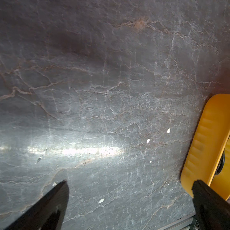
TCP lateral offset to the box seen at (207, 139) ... 0.15 metres to the right
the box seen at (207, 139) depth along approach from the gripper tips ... 0.15 metres
